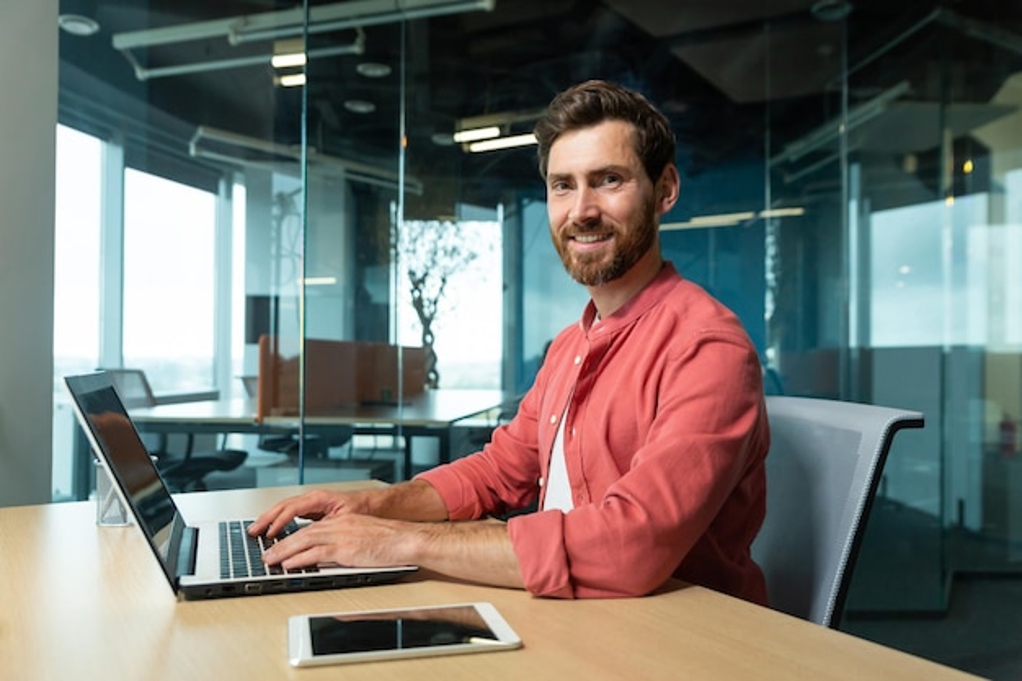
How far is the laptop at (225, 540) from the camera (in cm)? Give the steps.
Edge pixels: (65, 376), (389, 583)
Real size ≈ 43.5 cm
Size in the image = √((389 − 65)² + (583 − 376)²) = 384 px
Focal length ≈ 880 px
Distance = focal length × real size / size in the image = 880 × 43.5 / 384 = 99.7 cm
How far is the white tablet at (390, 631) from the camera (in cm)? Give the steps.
Edge pixels: (287, 642), (508, 624)
Real size ≈ 19.9 cm
Size in the image = √((508 − 287)² + (642 − 624)²) = 222 px
Distance = focal length × real size / size in the image = 880 × 19.9 / 222 = 78.9 cm
